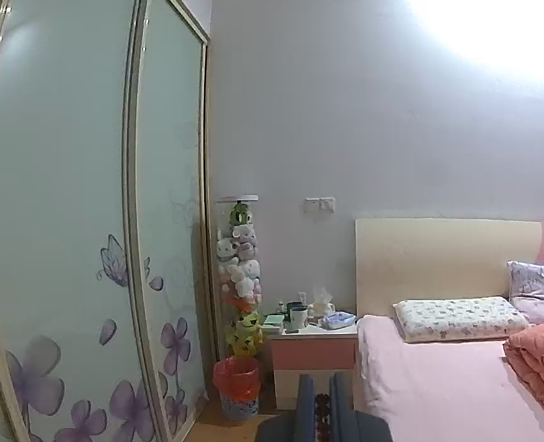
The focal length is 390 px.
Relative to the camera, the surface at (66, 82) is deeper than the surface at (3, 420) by 1.3 ft.
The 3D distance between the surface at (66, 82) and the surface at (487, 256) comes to 7.2 ft.
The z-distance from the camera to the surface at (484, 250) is 6.5 ft.
